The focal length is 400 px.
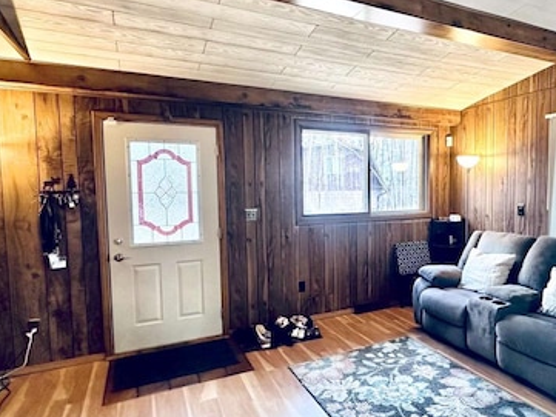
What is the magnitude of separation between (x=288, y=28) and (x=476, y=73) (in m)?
2.04

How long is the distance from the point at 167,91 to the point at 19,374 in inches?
99.5

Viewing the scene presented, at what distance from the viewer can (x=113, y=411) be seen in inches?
114

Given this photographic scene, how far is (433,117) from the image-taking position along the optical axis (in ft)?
15.2

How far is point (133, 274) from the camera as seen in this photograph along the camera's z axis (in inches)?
151

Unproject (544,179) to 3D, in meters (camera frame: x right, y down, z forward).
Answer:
(2.68, -0.30, 3.56)

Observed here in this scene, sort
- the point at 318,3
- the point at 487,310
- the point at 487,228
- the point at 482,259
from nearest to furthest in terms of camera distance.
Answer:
the point at 318,3 < the point at 487,310 < the point at 482,259 < the point at 487,228

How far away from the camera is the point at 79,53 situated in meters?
3.32

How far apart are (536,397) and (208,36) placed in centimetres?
340

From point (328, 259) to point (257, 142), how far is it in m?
1.47

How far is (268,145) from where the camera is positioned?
4.19m

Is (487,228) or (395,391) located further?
(487,228)

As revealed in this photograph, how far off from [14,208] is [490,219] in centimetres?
448

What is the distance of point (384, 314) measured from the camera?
14.4 ft

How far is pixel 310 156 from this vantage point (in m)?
4.39

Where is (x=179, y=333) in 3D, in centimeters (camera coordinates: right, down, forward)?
(-85, 116, 398)

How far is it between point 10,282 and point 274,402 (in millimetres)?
2292

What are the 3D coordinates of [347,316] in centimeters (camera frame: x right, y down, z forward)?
(82, 122, 442)

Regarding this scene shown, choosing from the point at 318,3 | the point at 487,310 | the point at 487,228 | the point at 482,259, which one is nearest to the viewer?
the point at 318,3

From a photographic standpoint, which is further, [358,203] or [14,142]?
[358,203]

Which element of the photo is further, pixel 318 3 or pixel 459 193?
pixel 459 193

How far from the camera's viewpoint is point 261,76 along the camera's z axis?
147 inches

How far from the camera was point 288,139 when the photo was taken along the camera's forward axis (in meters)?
4.25
